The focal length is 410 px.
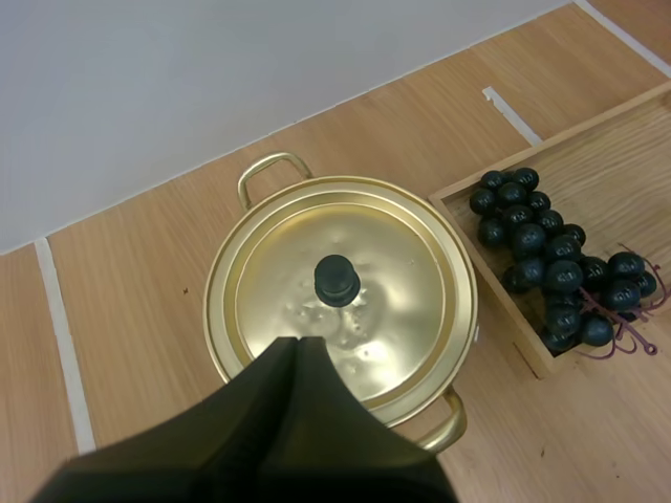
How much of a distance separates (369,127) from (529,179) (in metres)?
0.162

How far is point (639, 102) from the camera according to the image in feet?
1.183

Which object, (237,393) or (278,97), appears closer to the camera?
(237,393)

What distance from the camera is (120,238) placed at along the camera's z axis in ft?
1.211

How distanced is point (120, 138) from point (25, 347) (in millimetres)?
188

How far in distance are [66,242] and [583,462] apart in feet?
1.486

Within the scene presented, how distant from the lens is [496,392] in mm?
293

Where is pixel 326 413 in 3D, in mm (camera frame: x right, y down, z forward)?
(-3, 29, 72)

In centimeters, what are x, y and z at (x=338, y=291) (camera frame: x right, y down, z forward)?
(-0.3, 2.4, 23.4)

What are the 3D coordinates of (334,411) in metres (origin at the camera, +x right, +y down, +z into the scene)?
(-0.001, 0.029, 0.073)

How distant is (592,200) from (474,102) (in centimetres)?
14.7

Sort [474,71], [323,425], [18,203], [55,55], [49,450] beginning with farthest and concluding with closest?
[474,71] → [18,203] → [49,450] → [55,55] → [323,425]

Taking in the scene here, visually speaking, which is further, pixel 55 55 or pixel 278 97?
pixel 278 97

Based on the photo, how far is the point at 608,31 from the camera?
42.9cm

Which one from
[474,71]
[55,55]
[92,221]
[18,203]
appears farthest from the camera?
[474,71]

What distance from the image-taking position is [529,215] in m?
0.292

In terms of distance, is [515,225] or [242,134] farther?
[242,134]

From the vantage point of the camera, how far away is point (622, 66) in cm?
40.9

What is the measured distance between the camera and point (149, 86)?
12.02 inches

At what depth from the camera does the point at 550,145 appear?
0.349 metres

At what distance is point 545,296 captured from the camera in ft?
0.932

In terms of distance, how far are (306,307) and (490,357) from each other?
0.149 metres

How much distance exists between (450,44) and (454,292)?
29.8cm
